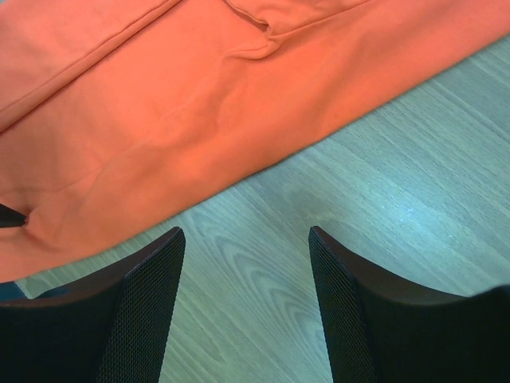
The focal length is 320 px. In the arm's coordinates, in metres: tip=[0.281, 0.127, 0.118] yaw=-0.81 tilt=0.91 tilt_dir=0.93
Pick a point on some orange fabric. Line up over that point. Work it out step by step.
Orange fabric: pixel (140, 105)
Spot straight below the gripper: (278, 220)
Error right in the picture ≈ -0.121 m
Error up in the picture ≈ 0.101 m
Picture right, in the arm's axes = (cos(yaw), sin(yaw)) = (cos(-0.81), sin(-0.81)) = (0.689, -0.724)
Picture up, in the arm's axes = (-sin(yaw), cos(yaw)) = (0.724, 0.689)
Move = error right × picture right + error up × picture up = -0.121 × (0.689, -0.724) + 0.101 × (0.724, 0.689) = (-0.010, 0.157) m
Goal = tip + move = (0.281, 0.127) + (-0.010, 0.157) = (0.271, 0.284) m
Distance to move = √((-0.010)² + 0.157²) = 0.157 m
Lined up to begin with (within 0.02 m)? 0.157 ≥ 0.02, so no
